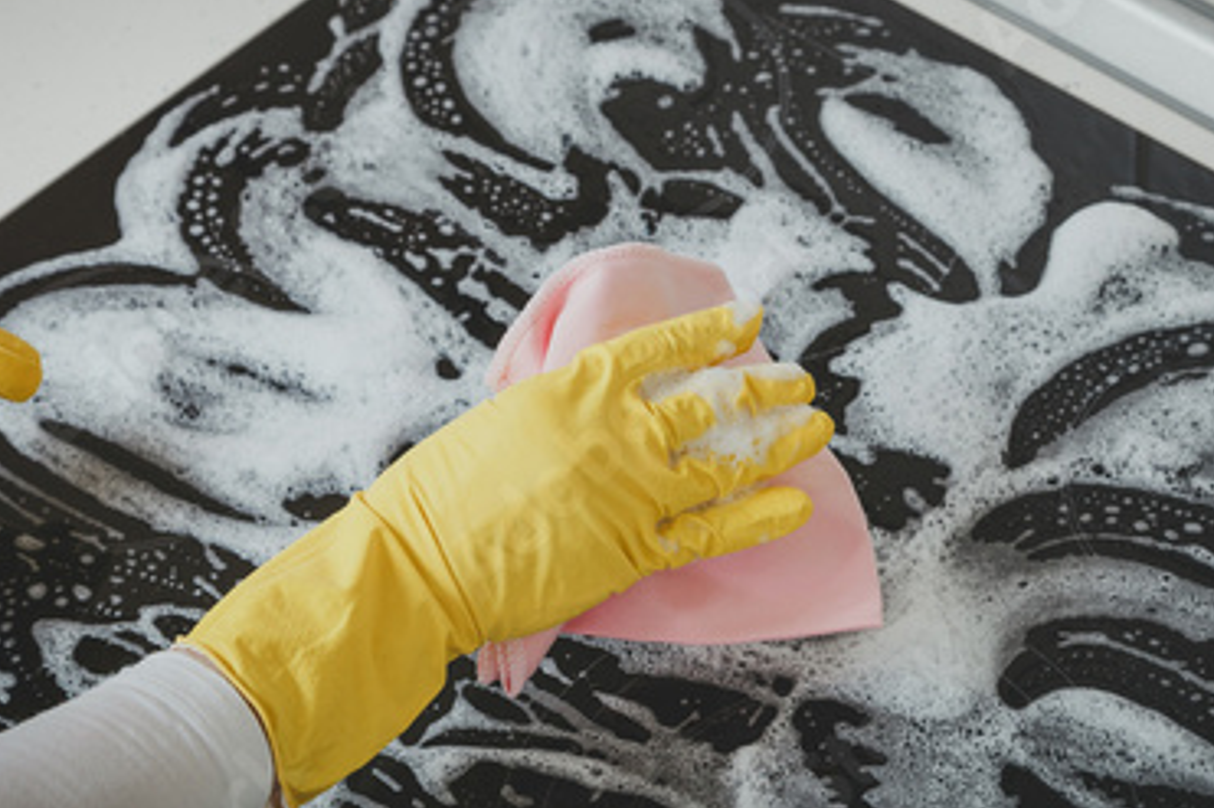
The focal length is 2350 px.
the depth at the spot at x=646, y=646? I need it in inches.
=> 36
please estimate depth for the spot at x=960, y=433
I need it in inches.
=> 37
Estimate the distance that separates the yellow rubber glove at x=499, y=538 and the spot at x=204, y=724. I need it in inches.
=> 5
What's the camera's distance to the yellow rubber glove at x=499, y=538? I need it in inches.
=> 33
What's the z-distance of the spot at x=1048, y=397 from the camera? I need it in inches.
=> 37
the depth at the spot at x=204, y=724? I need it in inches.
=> 32
